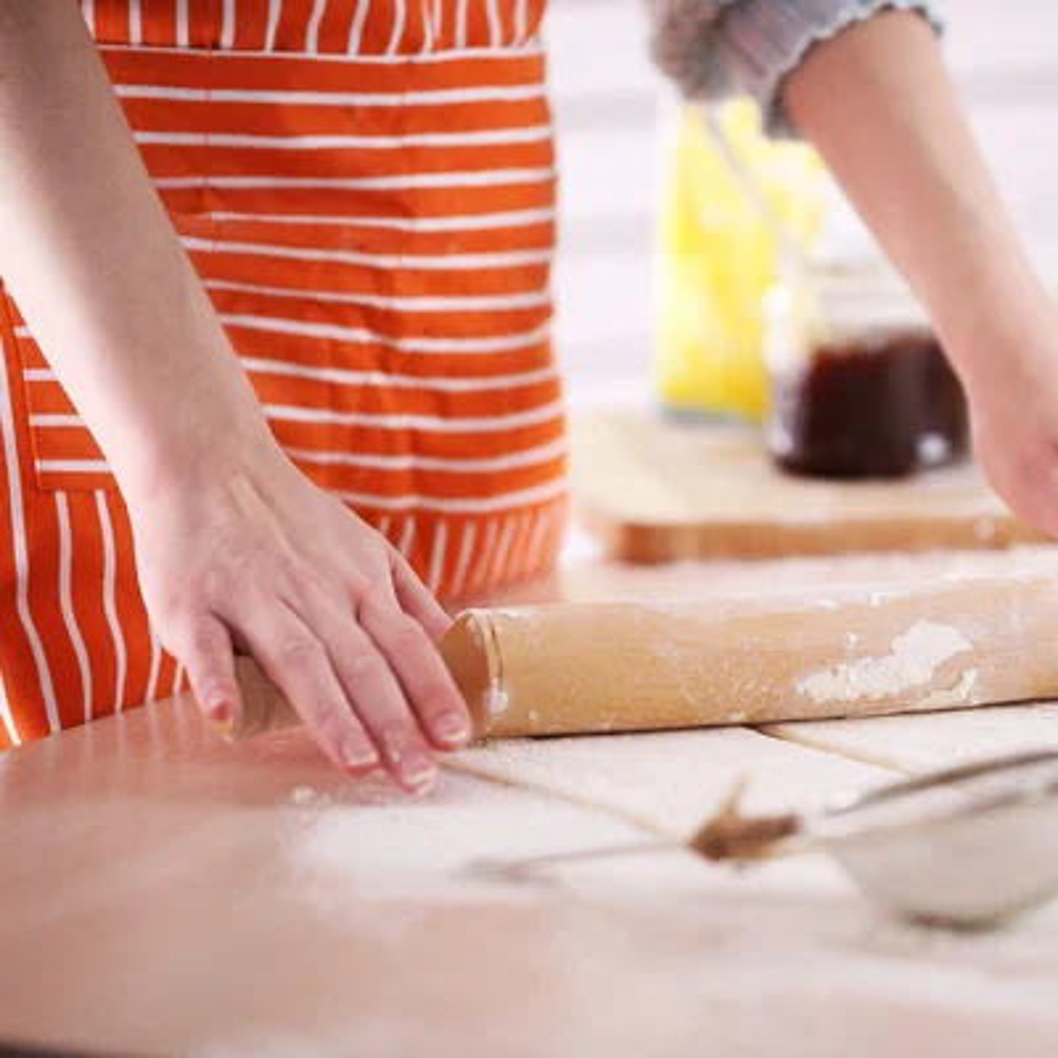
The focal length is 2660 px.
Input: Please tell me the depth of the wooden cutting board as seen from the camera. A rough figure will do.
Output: 122 centimetres.
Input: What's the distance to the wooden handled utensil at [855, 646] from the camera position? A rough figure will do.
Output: 93 centimetres.
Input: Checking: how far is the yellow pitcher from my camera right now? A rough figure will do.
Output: 149 centimetres.
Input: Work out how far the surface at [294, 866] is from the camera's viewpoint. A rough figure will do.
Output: 83 centimetres.
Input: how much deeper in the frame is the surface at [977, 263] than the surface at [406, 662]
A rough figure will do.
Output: 20 centimetres.
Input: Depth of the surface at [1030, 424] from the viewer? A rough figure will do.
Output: 104 centimetres.
